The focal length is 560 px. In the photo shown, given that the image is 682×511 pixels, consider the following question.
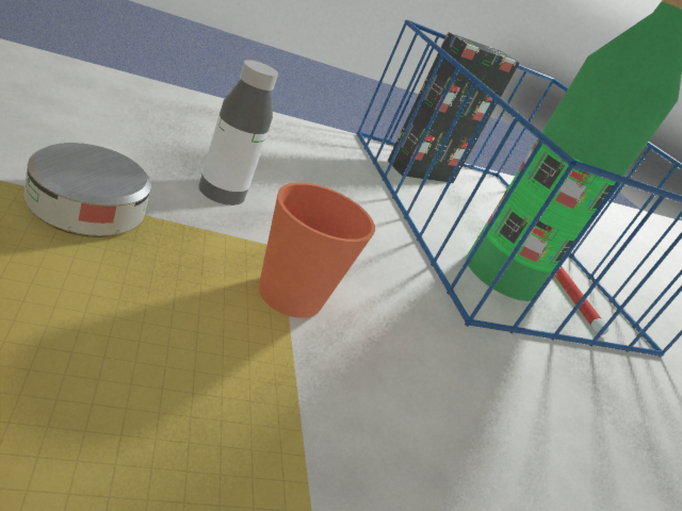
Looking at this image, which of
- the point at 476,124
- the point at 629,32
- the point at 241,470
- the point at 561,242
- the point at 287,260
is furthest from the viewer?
the point at 476,124

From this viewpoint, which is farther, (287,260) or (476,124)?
(476,124)

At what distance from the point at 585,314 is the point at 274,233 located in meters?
0.388

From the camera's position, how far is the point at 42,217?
0.397 metres

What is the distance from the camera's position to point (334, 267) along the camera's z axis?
0.396 metres

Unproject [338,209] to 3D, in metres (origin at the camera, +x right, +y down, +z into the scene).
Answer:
(-0.002, -0.036, 0.439)

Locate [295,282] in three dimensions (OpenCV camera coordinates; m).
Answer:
(-0.032, 0.019, 0.402)

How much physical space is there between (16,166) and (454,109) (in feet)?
1.659

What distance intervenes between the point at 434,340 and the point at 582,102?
0.252 metres

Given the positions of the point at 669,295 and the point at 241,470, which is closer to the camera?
the point at 241,470

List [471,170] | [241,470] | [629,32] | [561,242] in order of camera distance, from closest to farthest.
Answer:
[241,470]
[629,32]
[561,242]
[471,170]

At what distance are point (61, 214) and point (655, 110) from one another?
19.10 inches

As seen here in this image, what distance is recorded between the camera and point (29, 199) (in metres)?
0.399

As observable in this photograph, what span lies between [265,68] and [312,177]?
0.601 ft

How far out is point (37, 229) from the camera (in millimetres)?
395

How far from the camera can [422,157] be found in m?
0.756

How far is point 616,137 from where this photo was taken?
19.62 inches

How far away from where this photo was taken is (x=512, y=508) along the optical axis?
0.354m

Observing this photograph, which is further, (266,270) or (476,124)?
(476,124)

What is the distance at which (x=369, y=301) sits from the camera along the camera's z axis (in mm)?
482

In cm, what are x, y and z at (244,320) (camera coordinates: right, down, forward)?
(-6.8, 4.6, 40.0)

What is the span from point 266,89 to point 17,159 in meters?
0.209

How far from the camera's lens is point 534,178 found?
545mm
